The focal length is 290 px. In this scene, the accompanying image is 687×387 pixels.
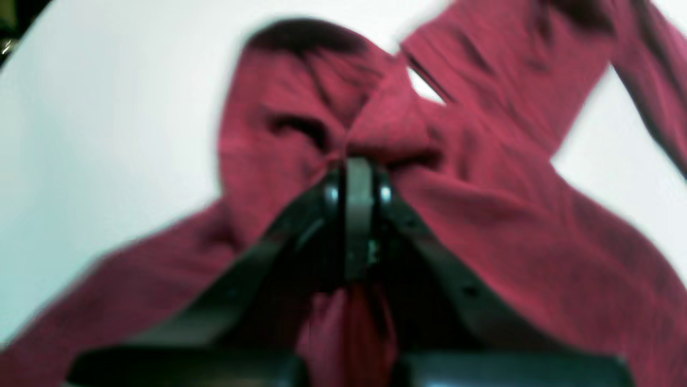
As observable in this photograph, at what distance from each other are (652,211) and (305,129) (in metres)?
0.167

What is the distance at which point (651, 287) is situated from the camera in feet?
0.403

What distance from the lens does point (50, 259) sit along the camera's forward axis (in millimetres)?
127

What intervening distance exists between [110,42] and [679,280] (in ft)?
1.030

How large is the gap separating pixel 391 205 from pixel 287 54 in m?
0.112

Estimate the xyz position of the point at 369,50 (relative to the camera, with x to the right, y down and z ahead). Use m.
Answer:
(0.011, -0.078, 0.155)

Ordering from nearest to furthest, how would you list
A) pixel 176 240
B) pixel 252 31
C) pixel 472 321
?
pixel 472 321 < pixel 176 240 < pixel 252 31

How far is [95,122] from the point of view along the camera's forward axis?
151 millimetres

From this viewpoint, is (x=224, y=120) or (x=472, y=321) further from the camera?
(x=224, y=120)

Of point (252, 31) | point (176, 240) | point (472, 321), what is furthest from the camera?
point (252, 31)

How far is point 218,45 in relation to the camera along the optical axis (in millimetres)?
168

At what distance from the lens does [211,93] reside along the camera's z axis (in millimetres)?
156

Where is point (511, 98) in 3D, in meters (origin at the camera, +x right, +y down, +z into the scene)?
(0.085, -0.052, 0.153)

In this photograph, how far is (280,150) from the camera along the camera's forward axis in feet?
0.454

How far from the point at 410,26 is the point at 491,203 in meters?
0.114

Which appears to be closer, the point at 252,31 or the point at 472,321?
the point at 472,321

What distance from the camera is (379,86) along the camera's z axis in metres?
0.146

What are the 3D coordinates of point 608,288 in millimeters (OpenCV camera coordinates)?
(111, 40, 124)

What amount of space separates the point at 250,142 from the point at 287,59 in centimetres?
5.3

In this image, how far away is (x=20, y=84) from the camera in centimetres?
16.1

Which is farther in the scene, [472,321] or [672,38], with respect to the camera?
[672,38]

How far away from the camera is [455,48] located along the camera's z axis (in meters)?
0.163

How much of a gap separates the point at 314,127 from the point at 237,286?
0.096m
